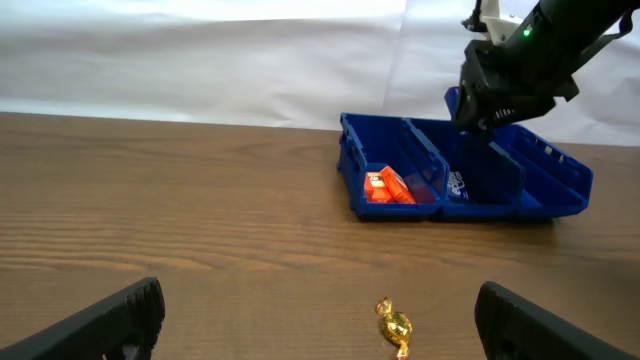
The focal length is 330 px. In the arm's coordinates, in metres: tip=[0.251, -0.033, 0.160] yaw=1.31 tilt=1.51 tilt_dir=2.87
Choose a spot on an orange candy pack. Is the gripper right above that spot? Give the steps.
Orange candy pack: pixel (394, 181)
Where the gripper would land: below the image
Offset right in the image ≈ 0.103 m
Offset up in the image ≈ 0.310 m
Image right, in the arm's axes = (cos(yaw), sin(yaw)) = (cos(1.31), sin(1.31)) = (0.258, 0.966)
Image up, in the arm's axes = (-sin(yaw), cos(yaw)) = (-0.966, 0.258)
Move = offset right × image right + offset up × image up = 0.103 × (0.258, 0.966) + 0.310 × (-0.966, 0.258) = (-0.273, 0.179) m
Target = tip + move = (0.251, -0.033) + (-0.273, 0.179) = (-0.022, 0.146) m
Distance to move = √((-0.273)² + 0.179²) = 0.326 m
Lined up (within 0.02 m)? 0.326 ≥ 0.02, so no
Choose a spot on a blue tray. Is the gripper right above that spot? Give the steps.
Blue tray: pixel (412, 146)
Where the gripper would land: below the image
Offset right in the image ≈ 0.124 m
Offset up in the image ≈ 0.349 m
Image right, in the arm's axes = (cos(yaw), sin(yaw)) = (cos(1.31), sin(1.31)) = (0.258, 0.966)
Image up, in the arm's axes = (-sin(yaw), cos(yaw)) = (-0.966, 0.258)
Move = offset right × image right + offset up × image up = 0.124 × (0.258, 0.966) + 0.349 × (-0.966, 0.258) = (-0.305, 0.210) m
Target = tip + move = (0.251, -0.033) + (-0.305, 0.210) = (-0.054, 0.177) m
Distance to move = √((-0.305)² + 0.210²) = 0.370 m
Lined up (within 0.02 m)? 0.370 ≥ 0.02, so no
